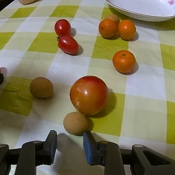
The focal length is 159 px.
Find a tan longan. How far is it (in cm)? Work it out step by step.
Location: (76, 123)
Opposite edges: (65, 130), (86, 116)
Size in the image = √((86 - 65)² + (130 - 116)²) = 25 px
Actual size ≈ 2.6 cm
Distance from the camera = focal length · actual size / size in the image = 159 · 2.6 / 25 = 16.5 cm
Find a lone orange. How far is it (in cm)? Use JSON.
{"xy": [123, 61], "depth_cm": 19.7}
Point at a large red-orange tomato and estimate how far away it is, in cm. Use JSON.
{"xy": [88, 95], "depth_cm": 16.0}
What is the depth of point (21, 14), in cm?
34.3
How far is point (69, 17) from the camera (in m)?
0.306
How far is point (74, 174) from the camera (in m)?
0.151
